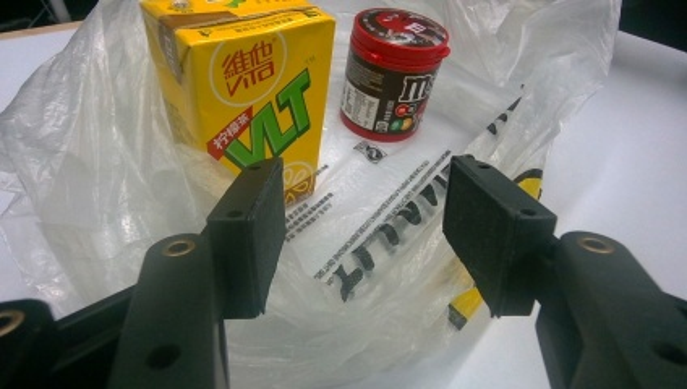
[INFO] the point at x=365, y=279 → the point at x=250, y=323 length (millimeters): 49
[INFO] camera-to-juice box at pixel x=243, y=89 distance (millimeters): 137
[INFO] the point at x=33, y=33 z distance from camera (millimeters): 320
